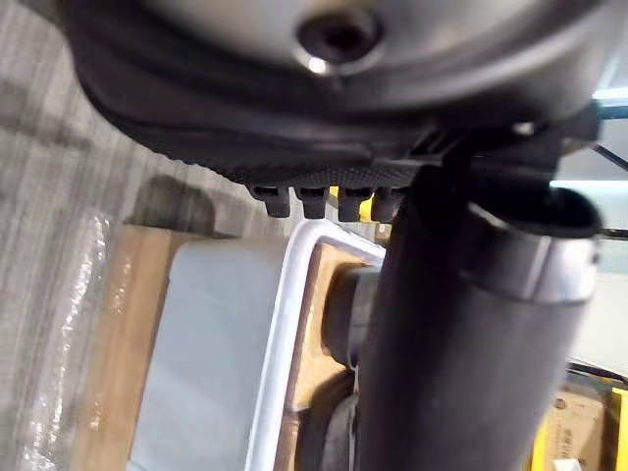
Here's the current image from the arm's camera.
The distance separating the dark housing at 343,324 and point 28,343 is roughly 23.5 inches.
From the viewpoint of this photo, point 402,254 is 2.3 inches away.
In the comparison between the dark housing at 343,324 and point 320,85, the closer to the camera is point 320,85.
